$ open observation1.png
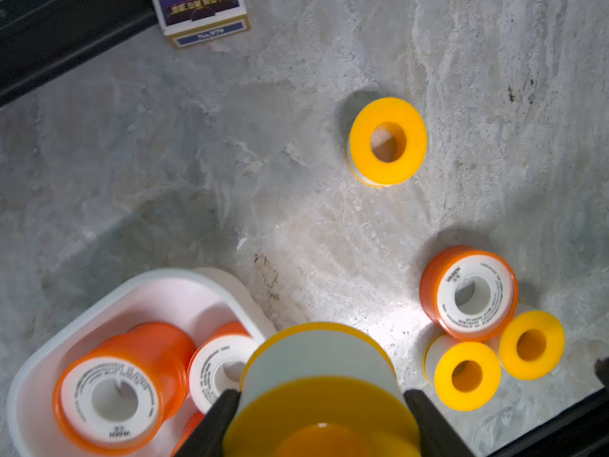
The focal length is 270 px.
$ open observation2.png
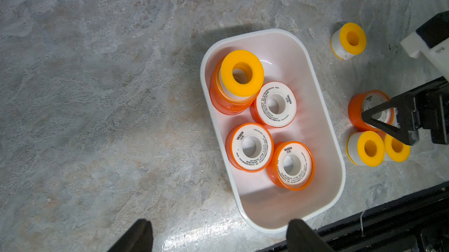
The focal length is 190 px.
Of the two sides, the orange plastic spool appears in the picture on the right.
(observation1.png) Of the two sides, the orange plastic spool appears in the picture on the left.
